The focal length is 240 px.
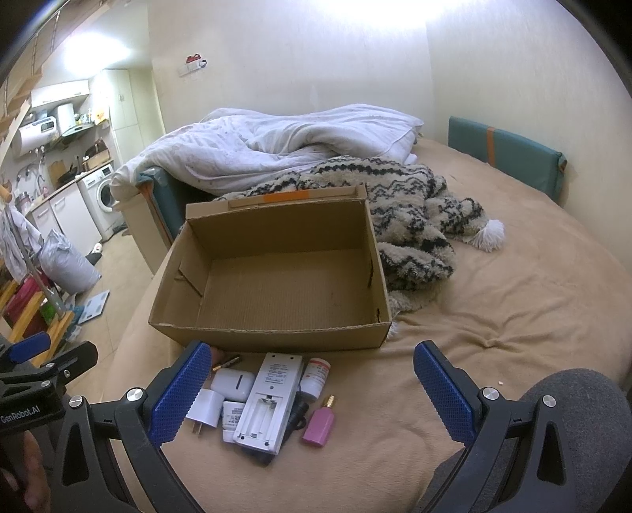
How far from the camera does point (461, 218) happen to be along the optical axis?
426 millimetres

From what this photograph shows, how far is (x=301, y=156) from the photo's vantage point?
72.9 cm

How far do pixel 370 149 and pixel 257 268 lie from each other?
0.59 m

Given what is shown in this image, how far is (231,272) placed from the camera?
0.41 meters

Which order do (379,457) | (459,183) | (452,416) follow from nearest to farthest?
1. (452,416)
2. (379,457)
3. (459,183)

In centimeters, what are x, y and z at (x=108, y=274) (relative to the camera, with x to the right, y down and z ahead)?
(-166.3, 0.5, 143.8)

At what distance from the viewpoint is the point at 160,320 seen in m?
0.27

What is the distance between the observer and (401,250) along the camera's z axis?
0.34 metres

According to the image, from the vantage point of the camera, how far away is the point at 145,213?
2.623 feet

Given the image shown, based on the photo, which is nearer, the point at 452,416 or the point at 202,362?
the point at 452,416

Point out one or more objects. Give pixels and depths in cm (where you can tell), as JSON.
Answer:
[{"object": "small white pill bottle", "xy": [316, 374], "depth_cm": 26.1}, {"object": "teal cushion", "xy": [505, 157], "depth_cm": 83.1}, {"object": "pink perfume bottle", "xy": [321, 422], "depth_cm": 22.0}, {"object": "white plug adapter", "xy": [205, 408], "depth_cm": 22.6}, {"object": "white earbud case", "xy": [232, 384], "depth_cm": 25.7}, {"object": "empty open cardboard box", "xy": [276, 331]}]

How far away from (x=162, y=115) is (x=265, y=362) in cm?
204.8

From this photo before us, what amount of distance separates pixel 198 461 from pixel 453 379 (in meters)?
0.28

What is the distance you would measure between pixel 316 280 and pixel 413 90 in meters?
1.83

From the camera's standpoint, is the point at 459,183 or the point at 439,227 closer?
the point at 439,227

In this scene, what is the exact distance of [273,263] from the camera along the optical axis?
1.330 ft

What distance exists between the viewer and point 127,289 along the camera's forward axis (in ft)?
4.08

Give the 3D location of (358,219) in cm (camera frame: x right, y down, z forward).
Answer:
(6.5, -8.0, 34.8)
